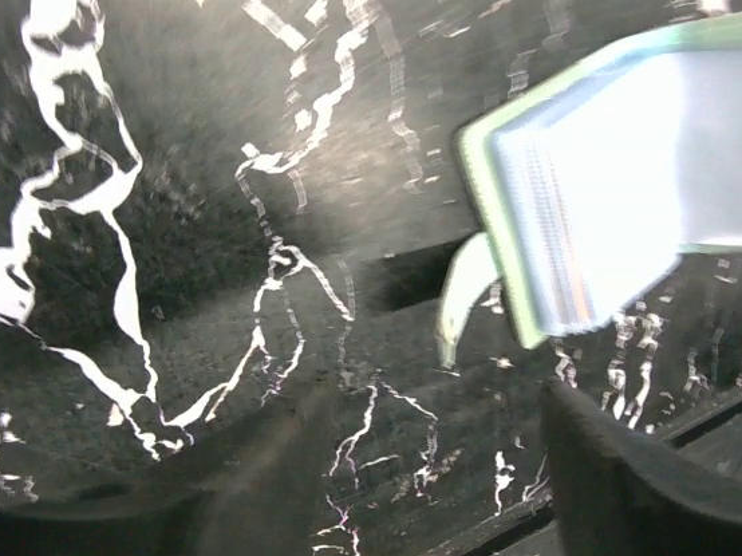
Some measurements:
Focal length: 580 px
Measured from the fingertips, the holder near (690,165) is 6.0 inches away.
